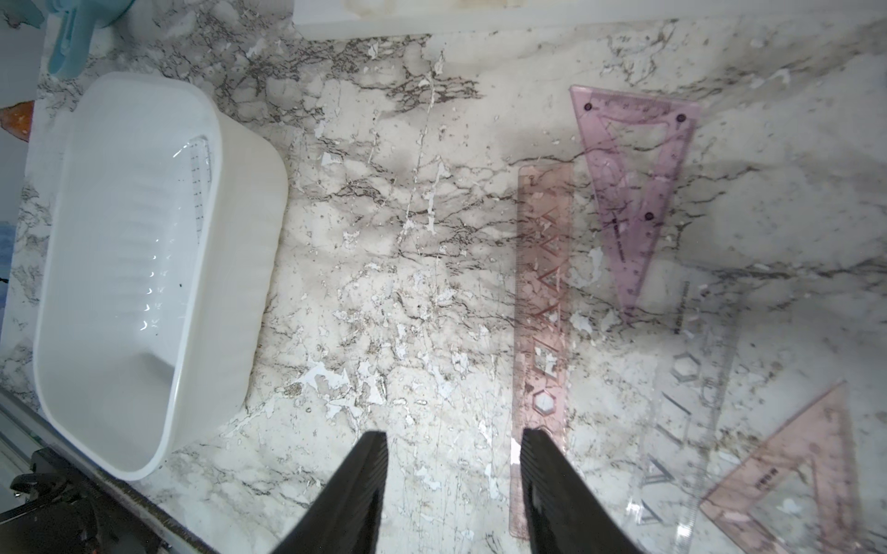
> How big is the gap between the gripper tips and the pink triangle ruler at (633, 218)? Round it.
about 15 cm
> What's the straight-line gap from fingertip to the long pinkish ruler at (543, 181)? Round it.
about 15 cm
